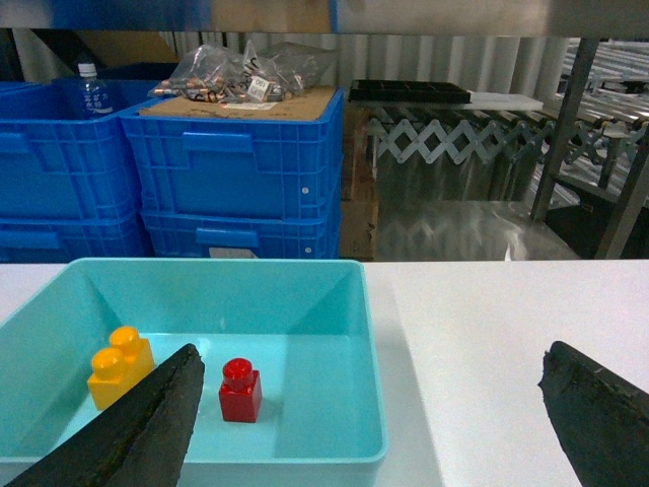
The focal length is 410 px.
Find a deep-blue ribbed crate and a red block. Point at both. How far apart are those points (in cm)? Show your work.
Deep-blue ribbed crate: pixel (66, 164), depth ~ 59.9 cm
Red block: pixel (239, 393), depth ~ 35.6 cm
Offset across the image ~ 40.0 cm
Depth offset = 59.9 - 35.6 = 24.3 cm
Total distance = sqrt(offset across the image**2 + depth offset**2) = sqrt(40.0**2 + 24.3**2) = 46.8 cm
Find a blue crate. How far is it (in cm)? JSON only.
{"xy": [201, 166], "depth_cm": 62.7}
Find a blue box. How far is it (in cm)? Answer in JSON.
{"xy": [294, 317], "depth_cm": 47.0}
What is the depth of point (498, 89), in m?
2.026
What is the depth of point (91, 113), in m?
0.874
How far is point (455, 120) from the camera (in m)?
1.489
